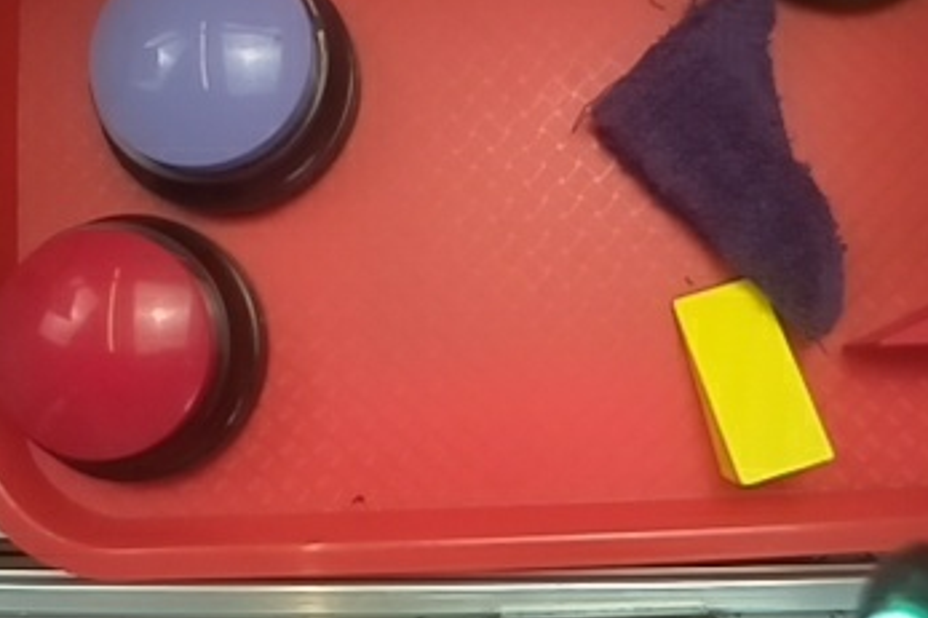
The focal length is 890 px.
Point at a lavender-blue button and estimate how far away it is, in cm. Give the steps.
Pixel: (215, 60)
Edge pixels: (89, 66), (327, 66)
Size in the image = 327 − 89 = 238 px
Real size ≈ 7.2 cm
Depth = focal length × real size ÷ size in the image = 890 × 7.2 ÷ 238 = 26.9 cm
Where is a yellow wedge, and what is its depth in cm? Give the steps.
Pixel: (747, 381)
Edge pixels: (721, 284), (782, 478)
Size in the image = √((782 − 721)² + (478 − 284)²) = 203 px
Real size ≈ 6.4 cm
Depth = focal length × real size ÷ size in the image = 890 × 6.4 ÷ 203 = 28.1 cm
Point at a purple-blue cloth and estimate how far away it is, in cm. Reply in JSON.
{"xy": [734, 148], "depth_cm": 27.6}
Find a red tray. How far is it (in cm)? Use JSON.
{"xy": [514, 496], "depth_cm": 28.6}
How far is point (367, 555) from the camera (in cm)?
27.4
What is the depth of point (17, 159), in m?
0.288
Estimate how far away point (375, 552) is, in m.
0.273
